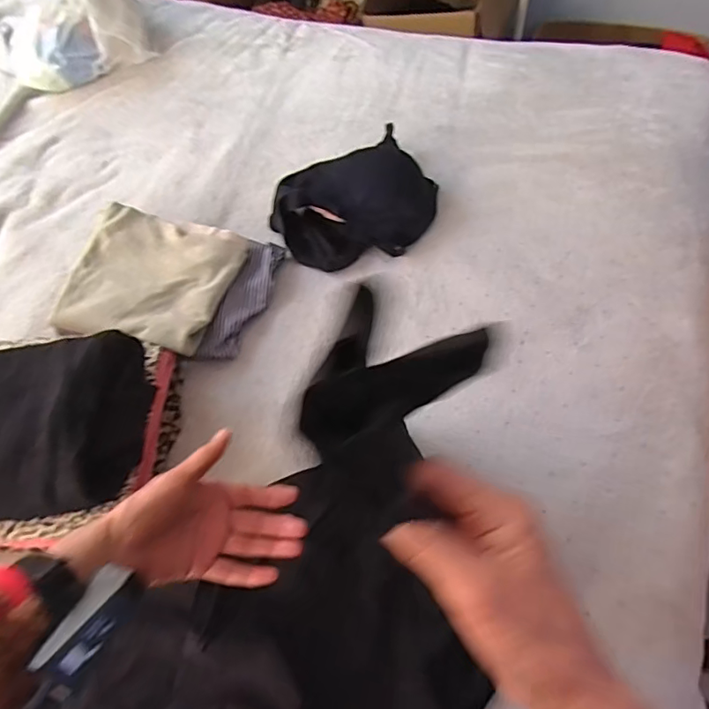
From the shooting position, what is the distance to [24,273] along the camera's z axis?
0.678 meters

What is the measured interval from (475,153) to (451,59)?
22.5 cm

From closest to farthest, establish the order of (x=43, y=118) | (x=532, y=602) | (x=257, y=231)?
(x=532, y=602)
(x=257, y=231)
(x=43, y=118)

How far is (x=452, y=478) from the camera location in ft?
0.832

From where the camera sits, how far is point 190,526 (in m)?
0.410

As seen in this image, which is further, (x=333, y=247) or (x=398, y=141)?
(x=398, y=141)

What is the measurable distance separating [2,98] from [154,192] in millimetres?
367

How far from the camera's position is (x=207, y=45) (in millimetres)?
901

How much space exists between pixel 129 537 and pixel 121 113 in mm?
713

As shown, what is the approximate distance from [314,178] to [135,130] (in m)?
0.343

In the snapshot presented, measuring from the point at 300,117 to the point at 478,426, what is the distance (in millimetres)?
556

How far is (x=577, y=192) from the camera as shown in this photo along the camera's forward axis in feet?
2.229

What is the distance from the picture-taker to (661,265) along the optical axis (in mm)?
614

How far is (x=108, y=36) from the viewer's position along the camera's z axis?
0.816 m

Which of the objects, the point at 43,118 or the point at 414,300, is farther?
the point at 43,118

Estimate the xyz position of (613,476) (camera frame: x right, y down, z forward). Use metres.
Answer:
(0.252, 0.119, 0.502)

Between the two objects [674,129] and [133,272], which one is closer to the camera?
[133,272]

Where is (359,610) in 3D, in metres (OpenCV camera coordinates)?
(0.004, 0.222, 0.445)

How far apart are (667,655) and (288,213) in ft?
1.917

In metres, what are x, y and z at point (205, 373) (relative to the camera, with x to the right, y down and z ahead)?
(-0.168, 0.021, 0.578)

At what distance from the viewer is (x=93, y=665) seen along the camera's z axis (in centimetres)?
42.0

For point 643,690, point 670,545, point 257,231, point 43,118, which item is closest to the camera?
point 643,690

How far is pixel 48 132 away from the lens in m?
0.805
